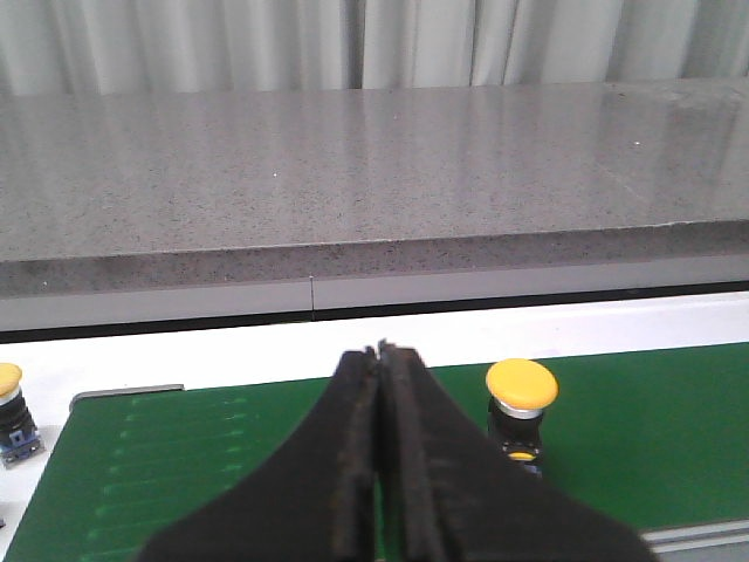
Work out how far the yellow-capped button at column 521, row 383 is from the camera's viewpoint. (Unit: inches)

13.1in from the camera.

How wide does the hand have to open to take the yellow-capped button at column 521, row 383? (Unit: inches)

Best guess: 1.6in.

